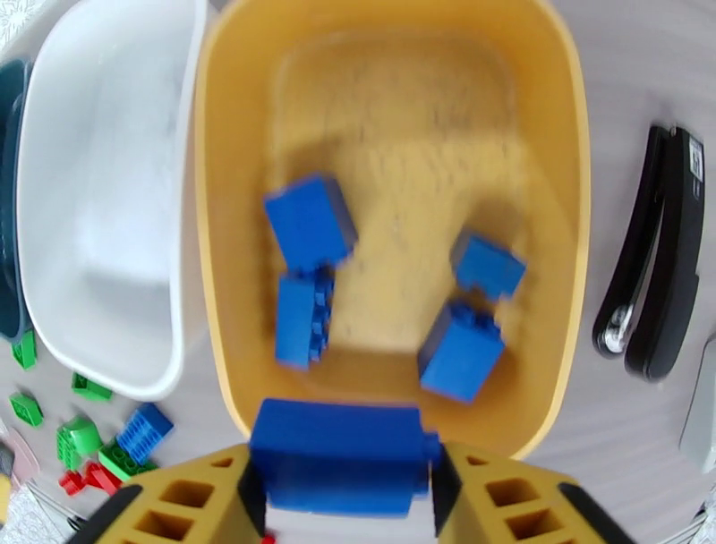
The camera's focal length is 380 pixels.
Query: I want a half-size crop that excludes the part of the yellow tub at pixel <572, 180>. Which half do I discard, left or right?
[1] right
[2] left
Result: [1]
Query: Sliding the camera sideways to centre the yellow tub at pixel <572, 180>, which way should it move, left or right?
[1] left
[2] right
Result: [2]
